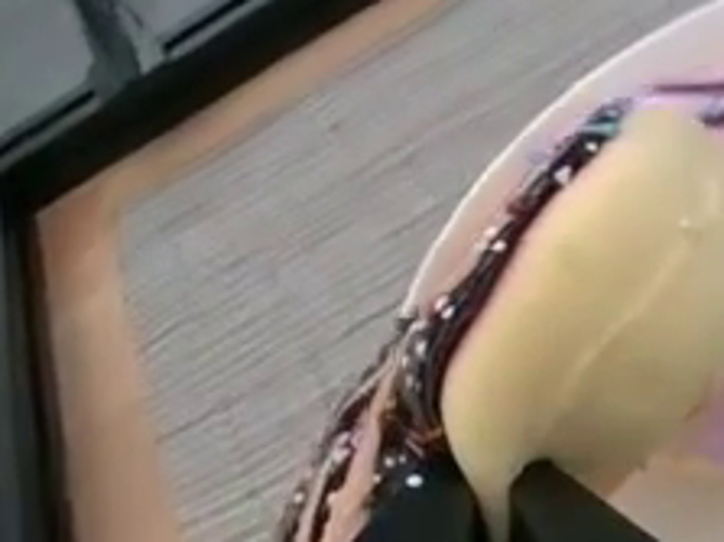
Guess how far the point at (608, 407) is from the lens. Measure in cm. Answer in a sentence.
I'd estimate 10.3 centimeters.

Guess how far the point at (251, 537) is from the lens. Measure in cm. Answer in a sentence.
I'd estimate 21.9 centimeters.

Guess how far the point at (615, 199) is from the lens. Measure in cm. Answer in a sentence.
I'd estimate 10.5 centimeters.

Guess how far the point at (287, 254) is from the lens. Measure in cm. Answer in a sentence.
I'd estimate 26.5 centimeters.

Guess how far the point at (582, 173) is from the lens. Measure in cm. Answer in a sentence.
I'd estimate 10.8 centimeters.

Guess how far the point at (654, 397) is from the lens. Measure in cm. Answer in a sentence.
I'd estimate 10.5 centimeters.

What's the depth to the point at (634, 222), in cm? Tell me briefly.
Maybe 10.4 centimeters.

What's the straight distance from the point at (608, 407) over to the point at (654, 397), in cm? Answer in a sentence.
It's about 0.5 centimeters.

